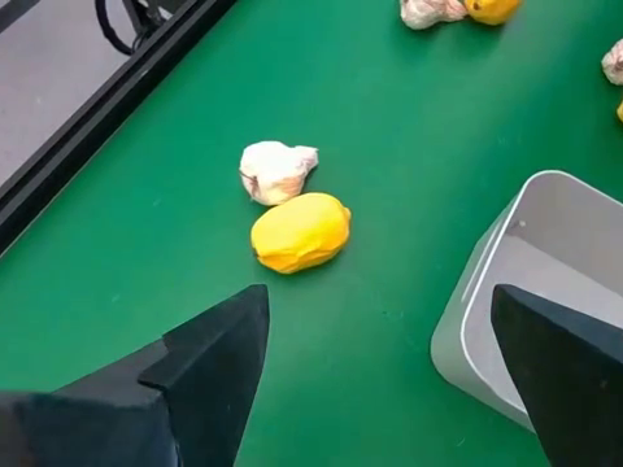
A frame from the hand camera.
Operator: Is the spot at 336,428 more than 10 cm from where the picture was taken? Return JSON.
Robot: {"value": true}
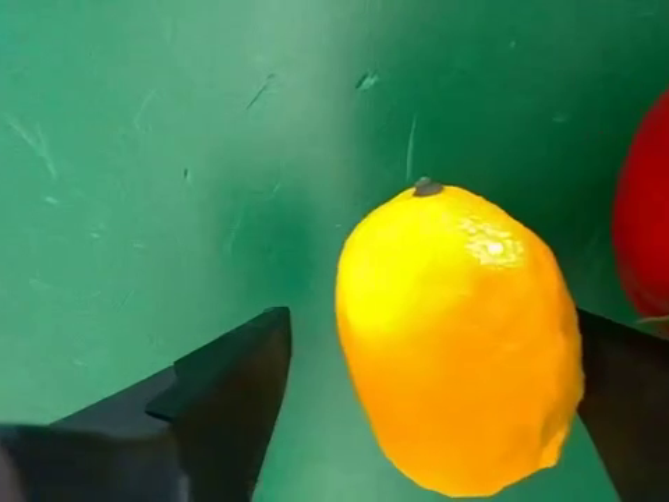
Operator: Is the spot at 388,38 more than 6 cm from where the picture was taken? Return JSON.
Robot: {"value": true}
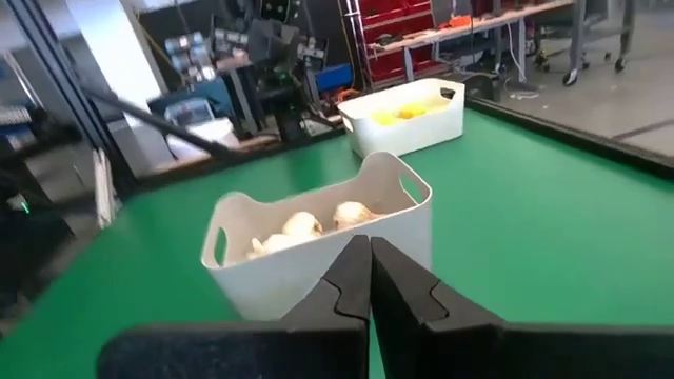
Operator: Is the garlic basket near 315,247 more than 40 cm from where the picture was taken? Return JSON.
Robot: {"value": false}
